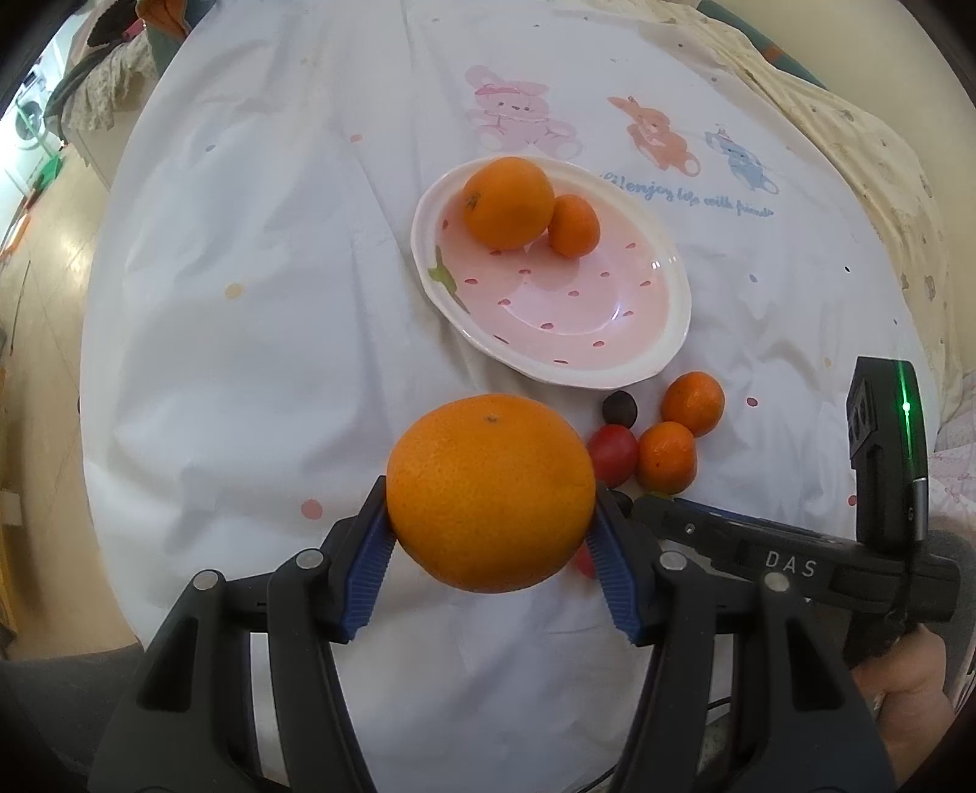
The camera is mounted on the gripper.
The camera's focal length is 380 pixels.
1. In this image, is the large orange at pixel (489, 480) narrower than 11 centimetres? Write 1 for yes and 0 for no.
1
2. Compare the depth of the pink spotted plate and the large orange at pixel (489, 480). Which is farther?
The pink spotted plate
